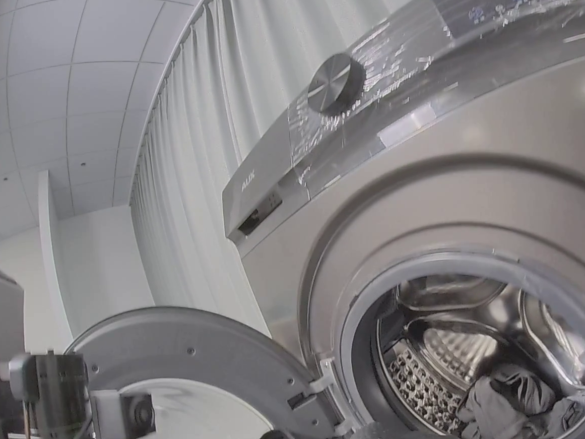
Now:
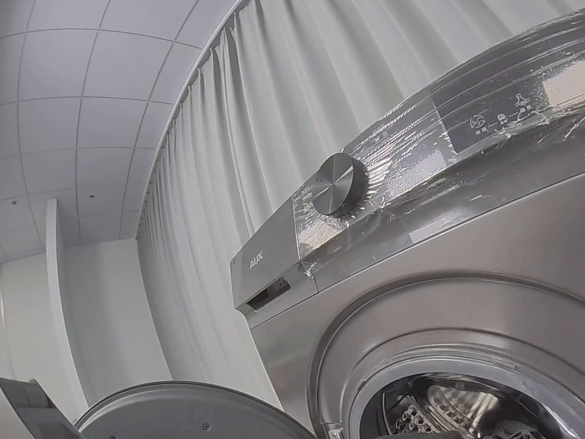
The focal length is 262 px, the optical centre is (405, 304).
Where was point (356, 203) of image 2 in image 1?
[352, 101]
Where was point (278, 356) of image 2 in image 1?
[269, 282]
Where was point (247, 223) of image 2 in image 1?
hidden
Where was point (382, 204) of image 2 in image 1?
[379, 95]
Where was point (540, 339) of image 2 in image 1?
[545, 229]
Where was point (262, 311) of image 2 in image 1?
[253, 235]
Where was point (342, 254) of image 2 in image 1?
[336, 154]
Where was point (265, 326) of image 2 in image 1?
[256, 251]
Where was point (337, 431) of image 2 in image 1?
[328, 360]
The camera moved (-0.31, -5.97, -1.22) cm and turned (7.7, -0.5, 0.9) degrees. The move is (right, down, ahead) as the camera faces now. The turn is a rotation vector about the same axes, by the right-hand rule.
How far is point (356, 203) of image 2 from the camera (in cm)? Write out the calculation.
Match in image 1: (352, 101)
Lens distortion: too large to triangulate
Depth ≈ 22.1 cm
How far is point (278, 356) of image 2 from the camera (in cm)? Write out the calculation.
Match in image 1: (269, 282)
Lens distortion: too large to triangulate
Depth ≈ 36.5 cm
